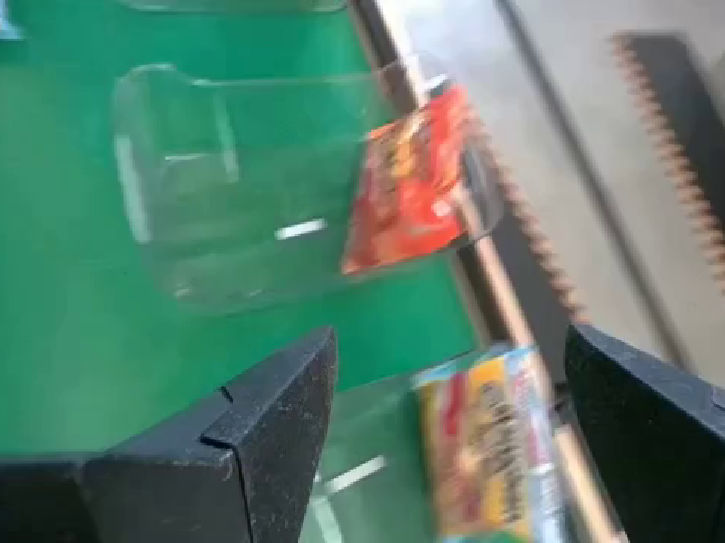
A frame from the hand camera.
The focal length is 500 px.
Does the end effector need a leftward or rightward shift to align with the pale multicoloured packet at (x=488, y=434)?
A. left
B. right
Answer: B
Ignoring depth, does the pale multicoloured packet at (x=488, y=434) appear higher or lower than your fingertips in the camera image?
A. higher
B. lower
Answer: B
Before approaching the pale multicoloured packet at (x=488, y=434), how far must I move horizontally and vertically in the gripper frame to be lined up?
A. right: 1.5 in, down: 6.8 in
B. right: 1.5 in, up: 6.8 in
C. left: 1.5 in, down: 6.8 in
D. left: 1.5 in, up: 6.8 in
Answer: A
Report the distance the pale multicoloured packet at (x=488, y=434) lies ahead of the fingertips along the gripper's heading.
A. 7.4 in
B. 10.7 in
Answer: A
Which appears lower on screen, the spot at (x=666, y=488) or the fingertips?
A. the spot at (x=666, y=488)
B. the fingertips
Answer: A
